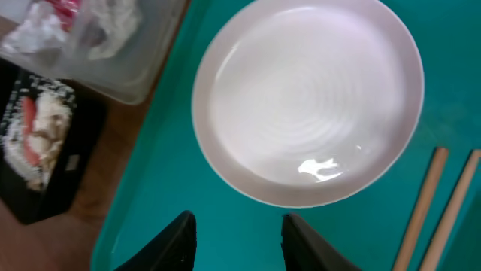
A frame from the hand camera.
> Suppose the wooden chopsticks at (425, 202) was the goal and the gripper had been traveling to the left as the camera sees it. Has it overshot or stopped short? Format: JSON
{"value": "overshot"}
> If an object at the centre and the wooden chopsticks at (425, 202) were listed from left to right, would the wooden chopsticks at (425, 202) be listed before or after the centre object? Format: JSON
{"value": "after"}
